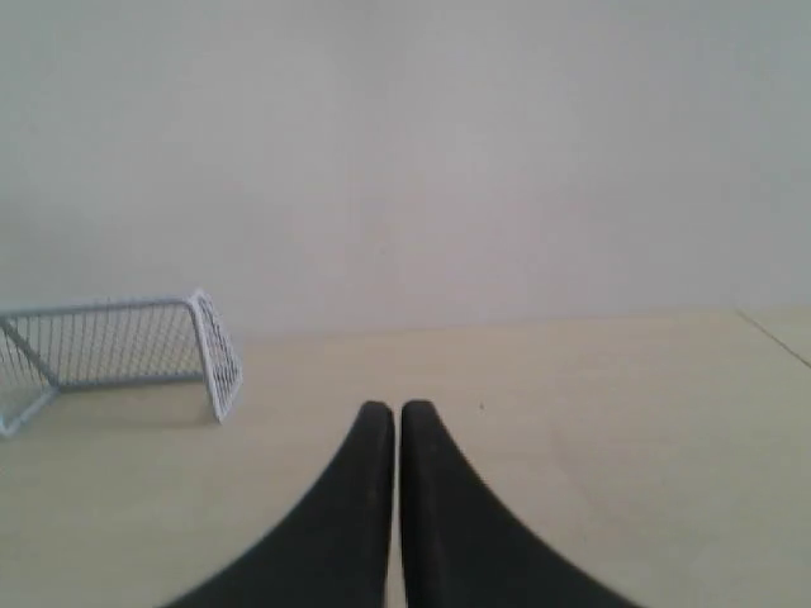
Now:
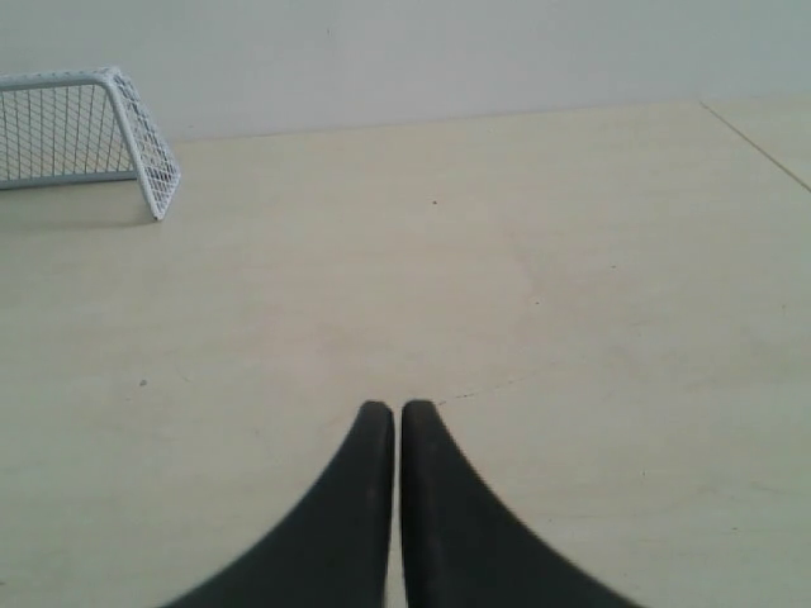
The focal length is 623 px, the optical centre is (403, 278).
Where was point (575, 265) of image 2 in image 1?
[624, 477]
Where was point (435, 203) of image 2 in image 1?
[480, 407]
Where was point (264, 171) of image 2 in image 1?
[319, 372]
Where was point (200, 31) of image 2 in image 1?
[271, 250]
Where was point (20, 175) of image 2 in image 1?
[99, 376]
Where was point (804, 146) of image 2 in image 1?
out of view
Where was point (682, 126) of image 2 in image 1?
[718, 331]
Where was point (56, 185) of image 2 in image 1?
[129, 386]
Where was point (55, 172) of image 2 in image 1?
[130, 374]
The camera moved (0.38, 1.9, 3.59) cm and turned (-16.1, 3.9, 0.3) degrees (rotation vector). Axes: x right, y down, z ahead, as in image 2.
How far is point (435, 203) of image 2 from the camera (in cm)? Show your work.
Match in image 1: (480, 407)
Lens distortion: small
Corrected for the turn = (480, 407) rotated by (16.1, -3.9, -0.3) degrees = (436, 229)
Shift in y = 229 − 203 = 26 px
Pixels from centre = 229 − 278 = -49 px
Depth = (focal length × move down − pixels from centre × move ahead) ÷ shift = (623 × 1.9 − (-49) × 3.59) ÷ 26 = (1183.7 − (-175.91)) ÷ 26 = 1359.61 ÷ 26 = 52.3 cm
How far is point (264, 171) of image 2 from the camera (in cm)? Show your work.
Match in image 1: (319, 372)
Lens distortion: small
Corrected for the turn = (319, 372) rotated by (16.1, -3.9, -0.3) degrees = (275, 196)
Shift in y = 196 − 171 = 25 px
Pixels from centre = 196 − 278 = -82 px
Depth = (focal length × move down − pixels from centre × move ahead) ÷ shift = (623 × 1.9 − (-82) × 3.59) ÷ 25 = (1183.7 − (-294.38)) ÷ 25 = 1478.08 ÷ 25 = 59.1 cm
